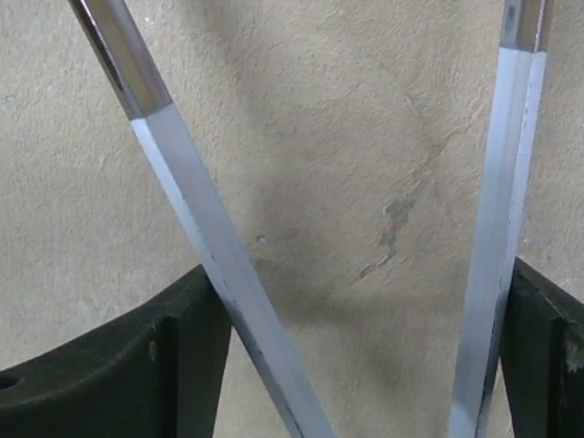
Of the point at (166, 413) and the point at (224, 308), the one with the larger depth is the point at (224, 308).
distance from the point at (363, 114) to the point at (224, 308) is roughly 5.7 cm
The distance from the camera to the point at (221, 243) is 15.4 cm.
